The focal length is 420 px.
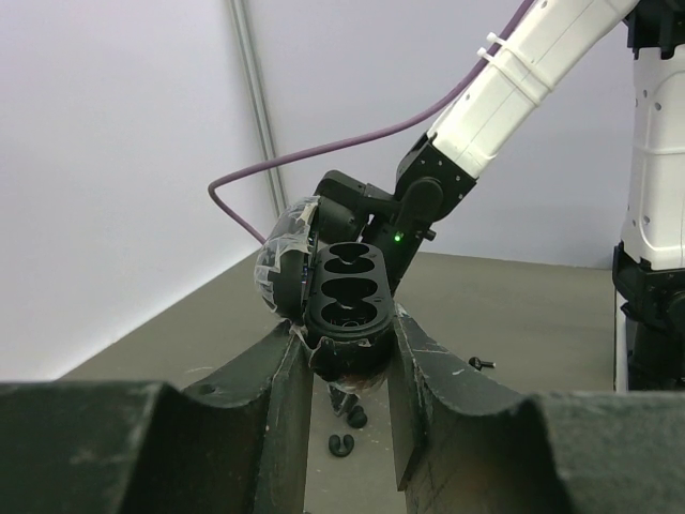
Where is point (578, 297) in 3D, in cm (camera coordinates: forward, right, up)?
(62.9, 34.9, -6.0)

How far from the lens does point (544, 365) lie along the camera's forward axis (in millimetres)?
506

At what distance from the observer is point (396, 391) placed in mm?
103

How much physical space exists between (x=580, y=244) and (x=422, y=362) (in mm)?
768

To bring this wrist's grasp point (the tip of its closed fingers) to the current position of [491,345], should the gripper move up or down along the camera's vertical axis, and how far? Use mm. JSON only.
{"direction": "down", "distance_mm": 98}

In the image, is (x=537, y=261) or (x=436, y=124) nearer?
(x=436, y=124)

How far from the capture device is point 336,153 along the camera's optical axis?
3.008 feet

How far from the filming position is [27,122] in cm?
58.1

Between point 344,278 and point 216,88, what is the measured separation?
85.3 centimetres

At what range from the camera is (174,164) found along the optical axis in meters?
0.794

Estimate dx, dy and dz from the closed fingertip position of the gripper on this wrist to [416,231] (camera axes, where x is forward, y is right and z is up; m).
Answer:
(0.243, 0.063, 0.043)

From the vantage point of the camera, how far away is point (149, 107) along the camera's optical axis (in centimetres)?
73.6

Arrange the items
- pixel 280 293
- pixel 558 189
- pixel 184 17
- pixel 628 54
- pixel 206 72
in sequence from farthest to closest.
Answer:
1. pixel 206 72
2. pixel 184 17
3. pixel 558 189
4. pixel 628 54
5. pixel 280 293

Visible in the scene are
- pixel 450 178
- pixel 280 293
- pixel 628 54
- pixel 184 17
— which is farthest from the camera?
pixel 184 17

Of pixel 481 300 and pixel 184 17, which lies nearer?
pixel 481 300

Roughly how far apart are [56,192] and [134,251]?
0.158 metres

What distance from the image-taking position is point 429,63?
745 millimetres

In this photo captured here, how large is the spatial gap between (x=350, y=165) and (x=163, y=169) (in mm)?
377

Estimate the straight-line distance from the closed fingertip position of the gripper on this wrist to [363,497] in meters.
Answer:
0.310

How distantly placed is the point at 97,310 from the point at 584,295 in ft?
2.568

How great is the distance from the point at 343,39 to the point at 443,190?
0.573 m

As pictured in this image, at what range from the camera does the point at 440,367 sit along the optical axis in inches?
3.50

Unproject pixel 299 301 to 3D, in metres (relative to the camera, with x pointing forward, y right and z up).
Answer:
(0.112, -0.013, -0.012)

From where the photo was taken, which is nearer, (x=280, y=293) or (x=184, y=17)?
(x=280, y=293)

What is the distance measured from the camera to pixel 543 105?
68.2cm

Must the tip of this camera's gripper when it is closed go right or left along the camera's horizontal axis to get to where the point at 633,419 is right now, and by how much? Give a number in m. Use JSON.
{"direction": "right", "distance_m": 0.021}

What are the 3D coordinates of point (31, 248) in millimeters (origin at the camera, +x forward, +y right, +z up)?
(602, -461, 13)
